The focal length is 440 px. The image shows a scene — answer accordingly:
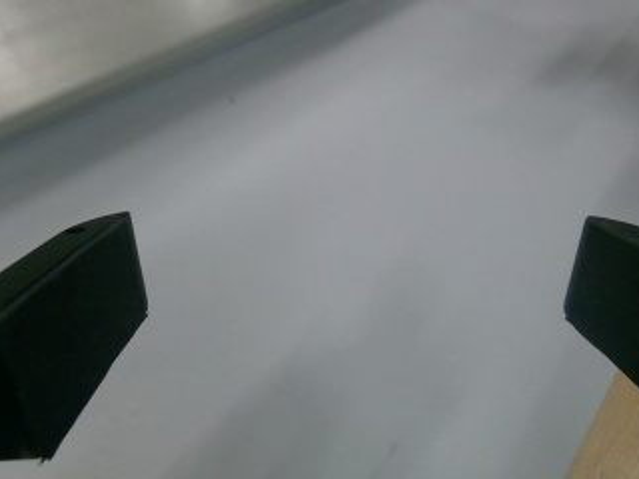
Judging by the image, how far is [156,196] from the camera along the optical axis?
194mm

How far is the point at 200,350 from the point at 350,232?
78 mm

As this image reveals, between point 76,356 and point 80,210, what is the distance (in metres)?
0.136

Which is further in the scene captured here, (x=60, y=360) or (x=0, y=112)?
(x=0, y=112)

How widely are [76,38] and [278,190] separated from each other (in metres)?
0.154

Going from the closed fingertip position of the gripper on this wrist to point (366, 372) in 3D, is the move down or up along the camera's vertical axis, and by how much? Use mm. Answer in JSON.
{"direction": "down", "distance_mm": 44}

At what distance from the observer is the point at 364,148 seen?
8.74 inches

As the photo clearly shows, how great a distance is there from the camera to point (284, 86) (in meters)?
0.251

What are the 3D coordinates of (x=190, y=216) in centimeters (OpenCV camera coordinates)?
(-5.6, -1.0, 18.8)

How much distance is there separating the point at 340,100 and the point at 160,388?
0.578 ft

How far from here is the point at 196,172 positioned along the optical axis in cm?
20.5

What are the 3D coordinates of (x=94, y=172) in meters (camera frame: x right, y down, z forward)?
(-0.104, -0.031, 0.201)

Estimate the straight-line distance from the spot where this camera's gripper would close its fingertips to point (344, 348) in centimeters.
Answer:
5.7

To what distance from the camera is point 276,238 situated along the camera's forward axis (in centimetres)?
18.3

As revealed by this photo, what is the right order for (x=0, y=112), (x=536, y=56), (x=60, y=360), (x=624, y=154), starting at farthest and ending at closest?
1. (x=536, y=56)
2. (x=624, y=154)
3. (x=0, y=112)
4. (x=60, y=360)

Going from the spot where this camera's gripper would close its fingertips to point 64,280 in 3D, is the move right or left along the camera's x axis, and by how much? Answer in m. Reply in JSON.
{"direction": "left", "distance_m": 0.052}

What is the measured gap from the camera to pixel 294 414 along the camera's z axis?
0.459ft

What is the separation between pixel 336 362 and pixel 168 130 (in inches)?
5.79

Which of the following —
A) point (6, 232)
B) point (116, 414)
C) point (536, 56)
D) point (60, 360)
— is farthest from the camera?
point (536, 56)

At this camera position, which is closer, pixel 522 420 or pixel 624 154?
pixel 522 420

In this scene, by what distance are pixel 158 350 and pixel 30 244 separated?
0.074 metres

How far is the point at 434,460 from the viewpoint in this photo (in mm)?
134

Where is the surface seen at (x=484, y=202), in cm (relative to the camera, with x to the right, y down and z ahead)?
(7.8, -1.7, 20.3)

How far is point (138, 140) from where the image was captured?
216 millimetres

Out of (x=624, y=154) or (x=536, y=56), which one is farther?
(x=536, y=56)

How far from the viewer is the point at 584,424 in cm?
14.3

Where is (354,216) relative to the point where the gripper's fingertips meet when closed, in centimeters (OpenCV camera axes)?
(0.4, -1.2, 8.2)
